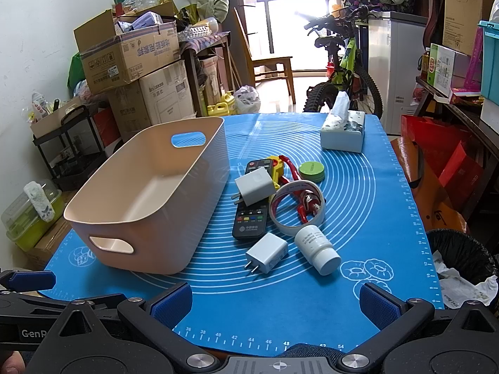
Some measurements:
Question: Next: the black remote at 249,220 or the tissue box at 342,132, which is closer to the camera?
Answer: the black remote

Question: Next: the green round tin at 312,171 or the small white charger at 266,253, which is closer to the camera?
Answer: the small white charger

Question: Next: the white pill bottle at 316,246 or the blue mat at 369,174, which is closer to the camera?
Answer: the white pill bottle

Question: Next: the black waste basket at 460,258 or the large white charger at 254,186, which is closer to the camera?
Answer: the large white charger

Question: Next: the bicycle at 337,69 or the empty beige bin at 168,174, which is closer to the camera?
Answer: the empty beige bin

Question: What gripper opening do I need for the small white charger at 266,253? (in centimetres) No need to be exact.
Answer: about 5 centimetres

